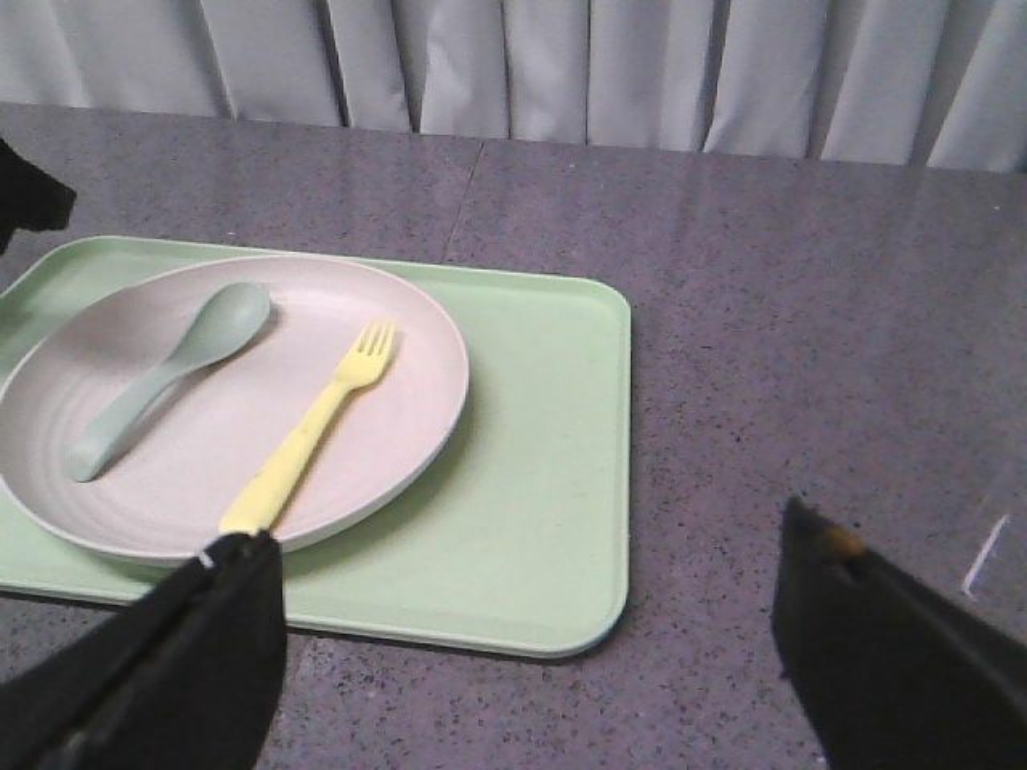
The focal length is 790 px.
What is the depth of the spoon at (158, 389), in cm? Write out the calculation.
Real size ~ 15.0 cm
Edge pixels: (71, 477), (262, 287)
Size in the image = sqrt((262 - 71)**2 + (477 - 287)**2) = 269 px
Depth = focal length * real size / size in the image = 790 * 15.0 / 269 = 44.1 cm
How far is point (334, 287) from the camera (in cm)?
48.4
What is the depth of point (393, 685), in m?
0.307
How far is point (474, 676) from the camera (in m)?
0.310
